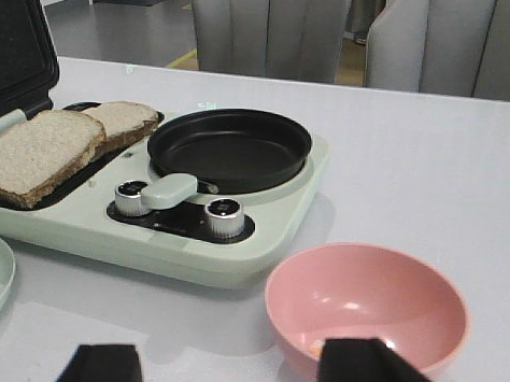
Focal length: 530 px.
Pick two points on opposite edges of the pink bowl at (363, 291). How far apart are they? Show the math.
True size ≈ 13.0 cm
Edge pixels: (267, 314), (464, 307)
Apparent size = √((464 - 267)² + (314 - 307)²) = 197 px
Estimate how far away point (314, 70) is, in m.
1.708
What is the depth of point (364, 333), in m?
0.399
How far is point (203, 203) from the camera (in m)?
0.466
